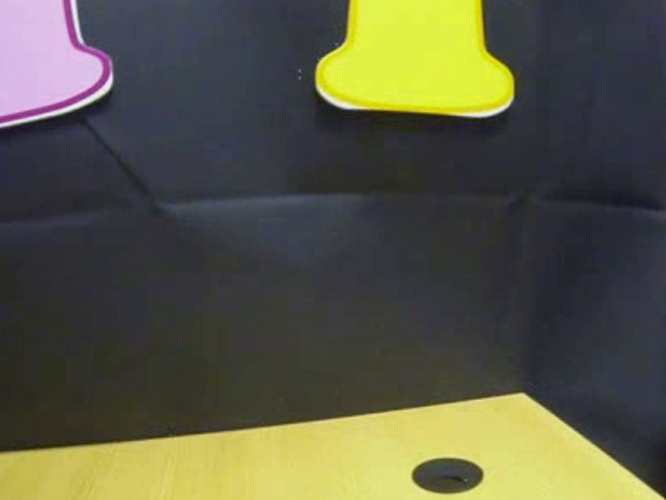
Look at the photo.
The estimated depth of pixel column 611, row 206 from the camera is 49.6cm.
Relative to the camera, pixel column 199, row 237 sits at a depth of 43.8cm.
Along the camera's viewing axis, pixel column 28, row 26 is 36.8cm out.
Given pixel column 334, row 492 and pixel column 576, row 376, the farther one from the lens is pixel column 576, row 376.
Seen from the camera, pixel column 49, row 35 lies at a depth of 37.5cm.
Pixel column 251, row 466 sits 40.7cm from the camera.
